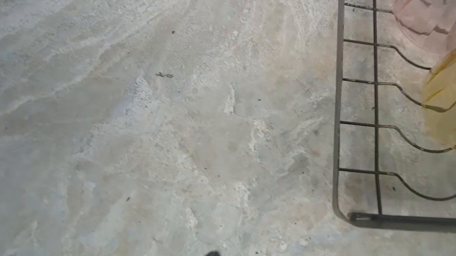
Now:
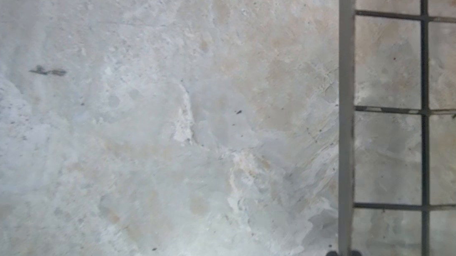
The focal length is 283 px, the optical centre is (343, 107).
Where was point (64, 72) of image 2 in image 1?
[172, 76]
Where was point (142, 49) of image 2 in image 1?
[213, 67]
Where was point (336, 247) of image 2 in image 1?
[306, 173]
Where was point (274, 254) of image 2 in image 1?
[271, 175]
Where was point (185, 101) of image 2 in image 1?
[232, 93]
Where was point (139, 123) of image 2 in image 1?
[206, 102]
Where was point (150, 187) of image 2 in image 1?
[208, 135]
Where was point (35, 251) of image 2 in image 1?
[140, 166]
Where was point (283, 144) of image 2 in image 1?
[281, 117]
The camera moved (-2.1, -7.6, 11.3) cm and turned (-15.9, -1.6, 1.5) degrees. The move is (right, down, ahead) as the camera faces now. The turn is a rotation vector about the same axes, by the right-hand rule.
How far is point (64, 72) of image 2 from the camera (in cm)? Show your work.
Match in image 1: (172, 76)
Lens distortion: small
With the camera's turn undone = (172, 76) rotated by (15.9, 1.6, -1.5) degrees = (169, -2)
Parallax in x = 169 - 64 = 105 px
Pixels from centre = 169 - 343 = -174 px
Depth = (focal length · move right - pixels from centre · move ahead) / parallax = (283 · (-2.1) - (-174) · 11.3) / 105 = (-594.3 - (-1966.2)) / 105 = 1371.9 / 105 = 13.1 cm
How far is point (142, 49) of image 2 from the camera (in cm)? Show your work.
Match in image 1: (213, 67)
Lens distortion: small
With the camera's turn undone = (213, 67) rotated by (15.9, 1.6, -1.5) degrees = (210, -14)
Parallax in x = 210 - 142 = 68 px
Pixels from centre = 210 - 343 = -133 px
Depth = (focal length · move right - pixels from centre · move ahead) / parallax = (283 · (-2.1) - (-133) · 11.3) / 68 = (-594.3 - (-1502.9)) / 68 = 908.6 / 68 = 13.4 cm
